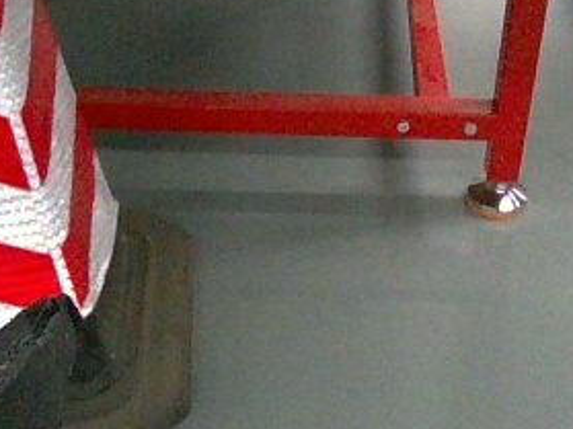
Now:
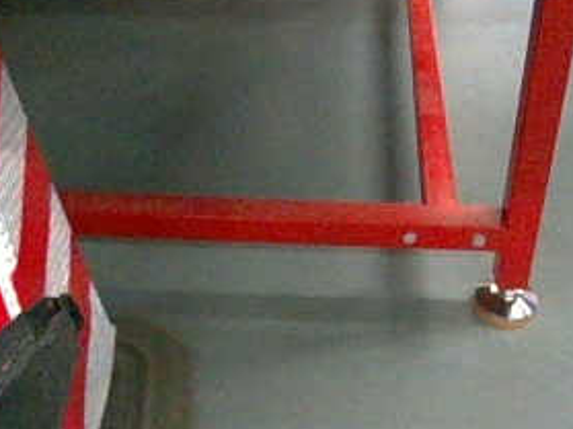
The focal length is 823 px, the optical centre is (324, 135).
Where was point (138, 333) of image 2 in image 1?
[140, 221]
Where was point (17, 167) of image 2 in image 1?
[26, 11]
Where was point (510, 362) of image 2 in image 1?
[500, 249]
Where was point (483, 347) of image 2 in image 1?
[474, 236]
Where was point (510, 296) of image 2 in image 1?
[501, 189]
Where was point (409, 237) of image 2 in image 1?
[403, 125]
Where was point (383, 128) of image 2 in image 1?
[378, 51]
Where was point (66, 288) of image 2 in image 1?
[72, 146]
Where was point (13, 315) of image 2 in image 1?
[22, 149]
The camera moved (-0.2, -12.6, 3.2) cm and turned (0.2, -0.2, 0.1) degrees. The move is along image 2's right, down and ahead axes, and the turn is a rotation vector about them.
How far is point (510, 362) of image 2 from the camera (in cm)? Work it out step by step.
In image 1: (500, 249)
Lens distortion: small
Without the rotation = (500, 249) rotated by (-0.2, 0.2, -0.1) degrees = (503, 252)
Shift in y = 252 - 362 = -110 px
Pixels from centre = 252 - 135 = 117 px
Depth = (focal length * move down - pixels from centre * move ahead) / shift = (823 * (-12.6) - 117 * 3.2) / (-110) = (-10369.8 - 374.4) / (-110) = -10744.2 / (-110) = 97.7 cm
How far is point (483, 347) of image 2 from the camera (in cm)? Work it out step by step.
In image 1: (474, 236)
Lens distortion: small
Without the rotation = (474, 236) rotated by (-0.2, 0.2, -0.1) degrees = (477, 239)
Shift in y = 239 - 347 = -108 px
Pixels from centre = 239 - 135 = 104 px
Depth = (focal length * move down - pixels from centre * move ahead) / shift = (823 * (-12.6) - 104 * 3.2) / (-108) = (-10369.8 - 332.8) / (-108) = -10702.6 / (-108) = 99.1 cm
